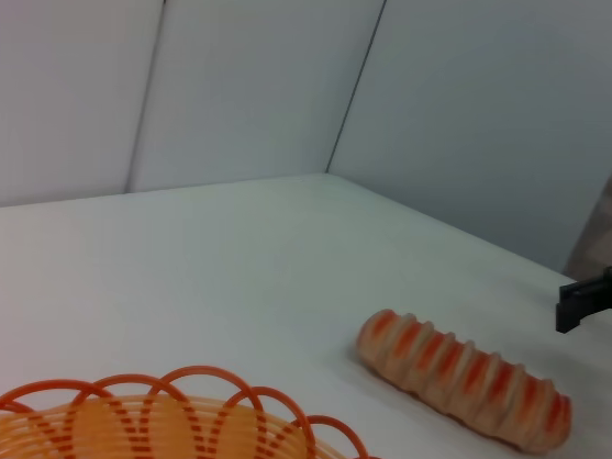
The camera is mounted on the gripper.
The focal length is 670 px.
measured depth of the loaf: 394 millimetres
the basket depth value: 291 millimetres
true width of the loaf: 42 millimetres
